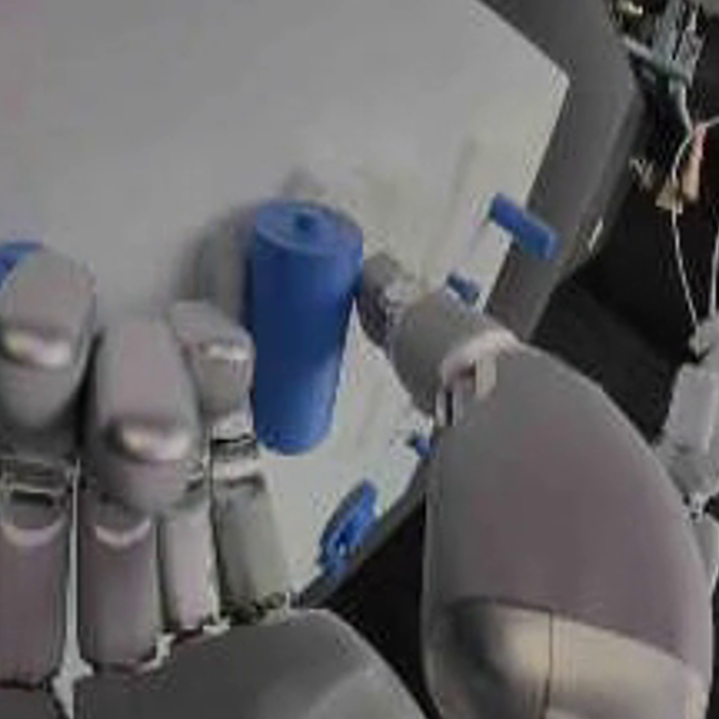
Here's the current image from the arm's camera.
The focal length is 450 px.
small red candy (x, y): no small red candy visible
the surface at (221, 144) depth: 11 cm
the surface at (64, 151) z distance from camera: 8 cm
